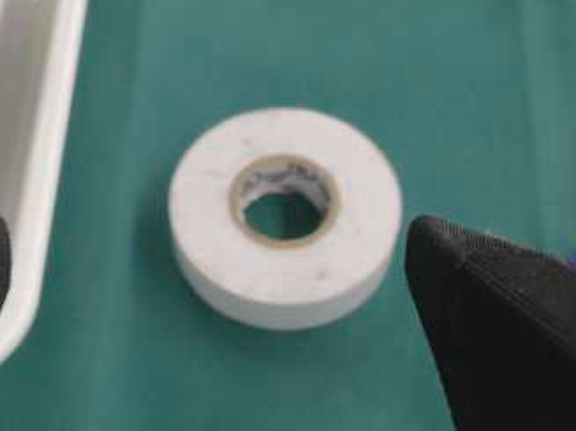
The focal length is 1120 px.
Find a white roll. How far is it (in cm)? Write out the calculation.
Position in the image: (272, 284)
Edge pixels: (171, 219), (400, 219)
Size in pixels = 400 - 171 = 229 px
True size ≈ 7.5 cm
Depth = focal length · true size / size in pixels = 1120 · 7.5 / 229 = 36.7 cm
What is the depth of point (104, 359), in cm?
36.3
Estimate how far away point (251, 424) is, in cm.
35.0
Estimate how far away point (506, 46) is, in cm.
42.7
